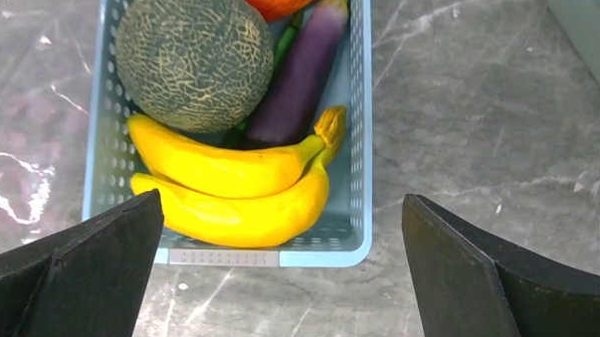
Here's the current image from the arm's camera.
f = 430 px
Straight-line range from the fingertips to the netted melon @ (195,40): 0.177 m.
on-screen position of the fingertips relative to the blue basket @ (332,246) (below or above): Above.
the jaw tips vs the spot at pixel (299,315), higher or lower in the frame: Higher.
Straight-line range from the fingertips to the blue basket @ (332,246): 0.194 m.
